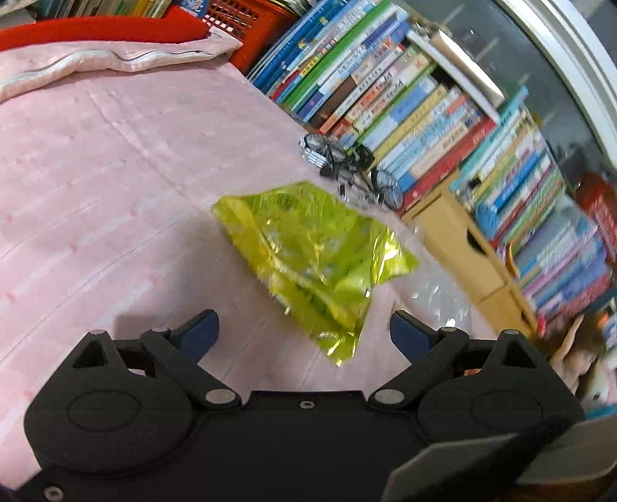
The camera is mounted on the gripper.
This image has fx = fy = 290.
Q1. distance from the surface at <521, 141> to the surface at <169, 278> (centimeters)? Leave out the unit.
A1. 57

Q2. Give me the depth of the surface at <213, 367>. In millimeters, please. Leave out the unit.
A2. 140

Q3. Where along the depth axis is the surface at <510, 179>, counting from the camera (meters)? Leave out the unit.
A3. 0.43

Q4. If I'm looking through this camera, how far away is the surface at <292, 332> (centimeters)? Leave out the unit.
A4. 19

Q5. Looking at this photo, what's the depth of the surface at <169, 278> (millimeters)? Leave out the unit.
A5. 153

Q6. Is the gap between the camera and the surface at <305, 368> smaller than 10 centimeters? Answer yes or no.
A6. no

